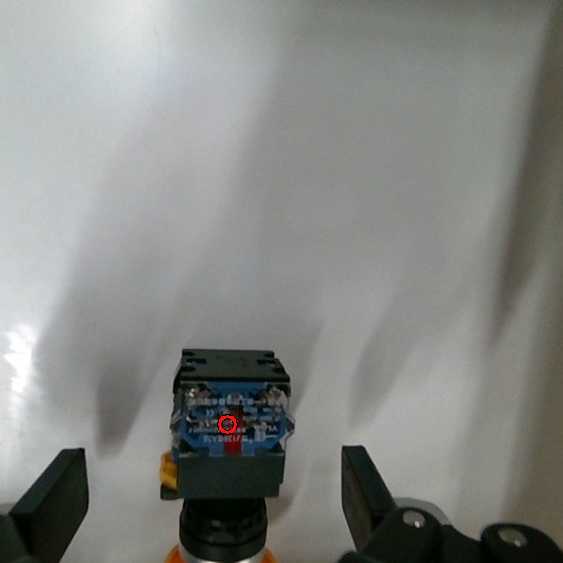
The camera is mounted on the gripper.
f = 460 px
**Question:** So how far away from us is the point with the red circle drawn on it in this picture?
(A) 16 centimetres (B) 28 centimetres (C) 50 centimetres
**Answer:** (A)

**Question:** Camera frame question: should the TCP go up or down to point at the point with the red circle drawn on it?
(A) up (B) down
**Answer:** (A)

